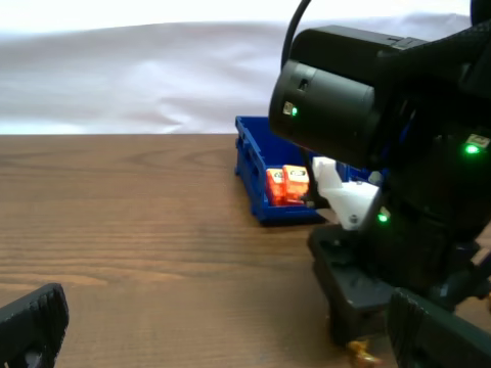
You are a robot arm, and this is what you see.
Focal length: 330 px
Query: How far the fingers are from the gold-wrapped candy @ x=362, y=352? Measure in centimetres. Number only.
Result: 22.0
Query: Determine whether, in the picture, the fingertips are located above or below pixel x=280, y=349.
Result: Above
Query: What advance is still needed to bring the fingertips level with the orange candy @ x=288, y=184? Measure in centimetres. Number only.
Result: 28.8
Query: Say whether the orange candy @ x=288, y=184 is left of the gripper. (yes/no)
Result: No
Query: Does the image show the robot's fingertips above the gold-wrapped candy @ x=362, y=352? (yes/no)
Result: Yes
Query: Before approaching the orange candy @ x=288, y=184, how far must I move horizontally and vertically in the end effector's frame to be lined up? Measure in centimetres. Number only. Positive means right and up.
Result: 6.4, -10.2
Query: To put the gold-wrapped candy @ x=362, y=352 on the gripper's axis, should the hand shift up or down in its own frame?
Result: down
